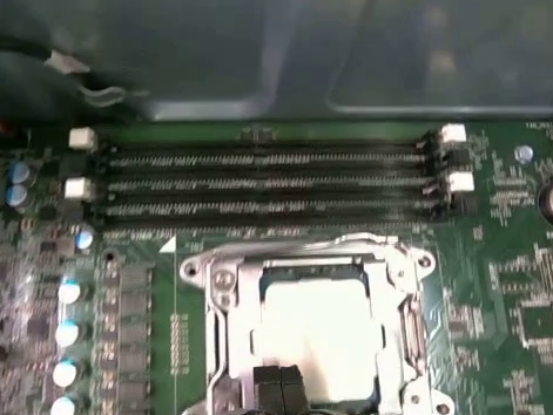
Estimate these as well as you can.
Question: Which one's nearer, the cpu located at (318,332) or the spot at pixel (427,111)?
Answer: The cpu located at (318,332).

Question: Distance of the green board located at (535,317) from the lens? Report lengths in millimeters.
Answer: 194 millimeters, roughly.

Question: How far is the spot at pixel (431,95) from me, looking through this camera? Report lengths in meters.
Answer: Maybe 0.191 meters.

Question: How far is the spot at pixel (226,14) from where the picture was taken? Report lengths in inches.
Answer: It's about 5.4 inches away.

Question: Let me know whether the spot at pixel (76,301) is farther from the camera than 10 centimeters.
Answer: yep

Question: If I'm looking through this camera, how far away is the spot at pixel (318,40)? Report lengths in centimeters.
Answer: That's 15.0 centimeters.

